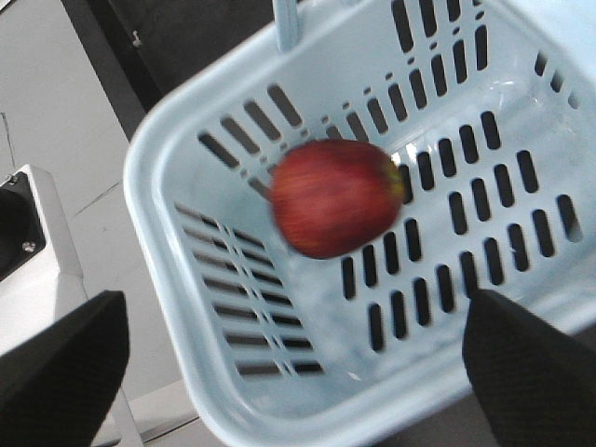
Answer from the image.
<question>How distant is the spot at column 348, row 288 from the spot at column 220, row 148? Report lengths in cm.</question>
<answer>Estimated: 13.1 centimeters.</answer>
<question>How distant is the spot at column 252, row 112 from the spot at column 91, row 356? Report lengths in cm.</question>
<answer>Estimated: 19.8 centimeters.</answer>
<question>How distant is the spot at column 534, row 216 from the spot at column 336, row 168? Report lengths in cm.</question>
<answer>Estimated: 13.5 centimeters.</answer>
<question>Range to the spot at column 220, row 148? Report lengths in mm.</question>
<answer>Somewhere near 298 millimeters.</answer>
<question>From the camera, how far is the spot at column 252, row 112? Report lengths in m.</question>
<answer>Close to 0.275 meters.</answer>
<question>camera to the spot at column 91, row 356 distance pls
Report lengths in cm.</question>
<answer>The spot at column 91, row 356 sits about 10.0 centimeters away.</answer>
